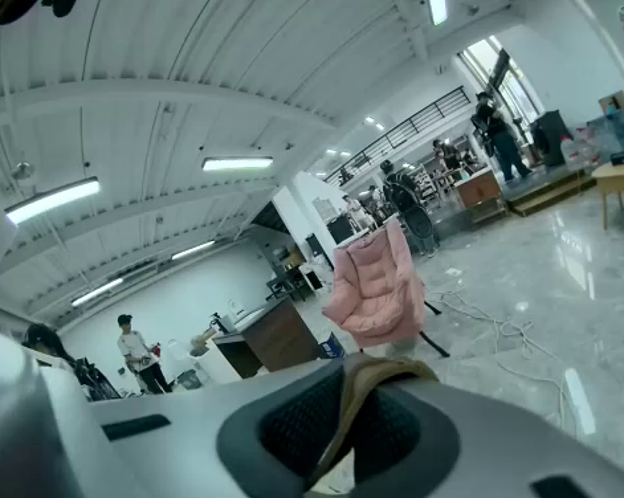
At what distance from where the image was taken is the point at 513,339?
0.659 meters

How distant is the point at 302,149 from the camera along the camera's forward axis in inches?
154.39

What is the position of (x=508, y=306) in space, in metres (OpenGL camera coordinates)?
(1.233, -0.352, -0.873)

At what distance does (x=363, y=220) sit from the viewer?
13.537 feet

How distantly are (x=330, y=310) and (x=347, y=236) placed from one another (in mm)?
3044

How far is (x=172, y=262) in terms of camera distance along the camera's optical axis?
15.726ft

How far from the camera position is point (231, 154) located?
2933 millimetres

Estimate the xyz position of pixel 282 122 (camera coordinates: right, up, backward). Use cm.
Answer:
(-48.6, 191.7, -283.4)

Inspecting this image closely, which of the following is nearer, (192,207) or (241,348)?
(241,348)

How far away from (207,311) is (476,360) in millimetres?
5528

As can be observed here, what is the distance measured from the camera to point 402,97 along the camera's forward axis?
13.347 feet

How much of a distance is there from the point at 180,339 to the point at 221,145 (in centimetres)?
444.4

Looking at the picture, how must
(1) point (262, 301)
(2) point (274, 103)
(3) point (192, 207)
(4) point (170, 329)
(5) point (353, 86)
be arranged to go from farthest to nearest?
(1) point (262, 301), (4) point (170, 329), (3) point (192, 207), (5) point (353, 86), (2) point (274, 103)

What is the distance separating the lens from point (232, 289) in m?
5.315

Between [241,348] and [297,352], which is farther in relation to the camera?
[241,348]

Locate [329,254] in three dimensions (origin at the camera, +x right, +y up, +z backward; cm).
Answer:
(36.6, -12.6, -430.0)

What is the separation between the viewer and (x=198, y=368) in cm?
288.2

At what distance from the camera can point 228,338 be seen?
4.444 feet

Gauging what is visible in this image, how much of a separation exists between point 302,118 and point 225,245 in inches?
157.89

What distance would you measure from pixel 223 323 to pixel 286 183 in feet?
12.069

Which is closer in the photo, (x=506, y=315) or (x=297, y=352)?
(x=506, y=315)

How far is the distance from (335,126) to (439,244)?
272.8cm

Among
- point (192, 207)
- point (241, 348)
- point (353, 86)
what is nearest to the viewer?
point (241, 348)
